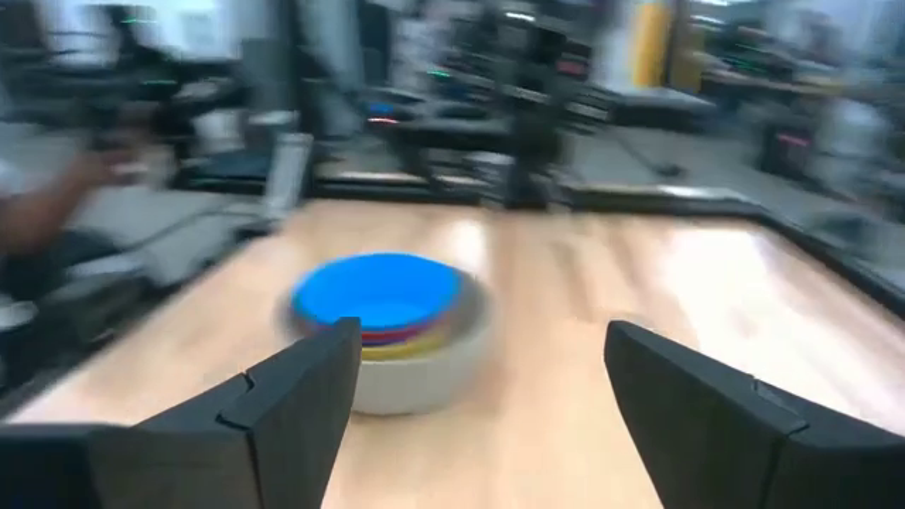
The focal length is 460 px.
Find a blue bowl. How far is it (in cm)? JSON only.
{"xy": [393, 289], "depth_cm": 37.8}
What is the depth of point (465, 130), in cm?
106.8
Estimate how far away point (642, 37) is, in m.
0.955
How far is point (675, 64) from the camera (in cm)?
122.7
